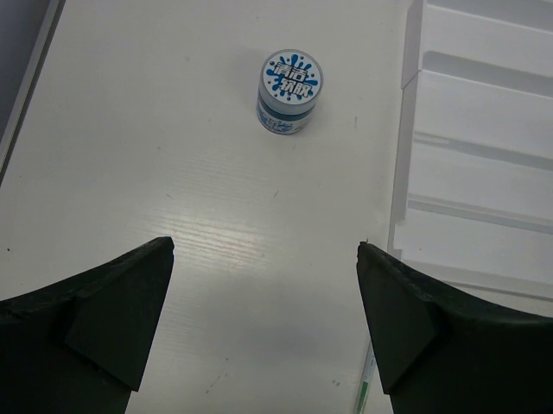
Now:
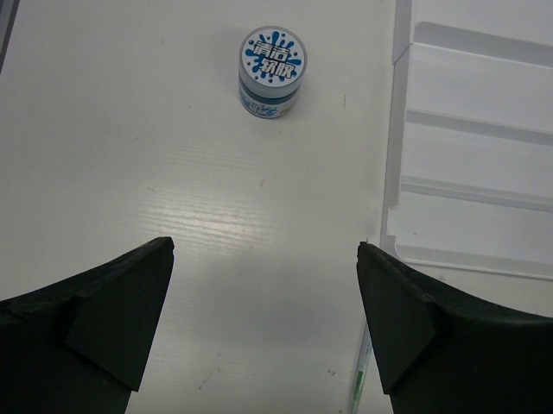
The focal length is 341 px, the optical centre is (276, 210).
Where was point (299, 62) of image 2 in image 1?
[315, 83]
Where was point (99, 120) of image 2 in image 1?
[124, 129]
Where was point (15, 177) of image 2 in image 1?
[42, 179]
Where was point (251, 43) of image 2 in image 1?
[272, 64]
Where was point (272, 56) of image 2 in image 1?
[291, 76]
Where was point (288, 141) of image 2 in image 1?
[301, 156]
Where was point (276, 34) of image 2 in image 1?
[295, 56]
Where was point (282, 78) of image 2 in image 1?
[299, 97]
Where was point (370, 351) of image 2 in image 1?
[373, 361]
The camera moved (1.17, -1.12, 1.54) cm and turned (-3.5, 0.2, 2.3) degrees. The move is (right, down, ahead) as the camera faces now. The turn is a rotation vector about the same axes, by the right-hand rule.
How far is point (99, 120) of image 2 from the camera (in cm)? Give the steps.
In image 1: (124, 129)
Lens distortion: small
With the camera's turn undone = (124, 129) rotated by (3.5, -0.2, -2.3) degrees = (117, 113)
Shift in x = 117 - 99 = 18 px
Pixels from centre = 117 - 276 = -159 px
Depth = (focal length × move right - pixels from centre × move ahead) / shift = (341 × 1.17 - (-159) × 1.54) / 18 = (398.97 - (-244.86)) / 18 = 643.83 / 18 = 35.8 cm
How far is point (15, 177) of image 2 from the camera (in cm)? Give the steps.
In image 1: (42, 179)
Lens distortion: small
With the camera's turn undone = (42, 179) rotated by (3.5, -0.2, -2.3) degrees = (37, 167)
Shift in x = 37 - 15 = 22 px
Pixels from centre = 37 - 276 = -239 px
Depth = (focal length × move right - pixels from centre × move ahead) / shift = (341 × 1.17 - (-239) × 1.54) / 22 = (398.97 - (-368.06)) / 22 = 767.03 / 22 = 34.9 cm
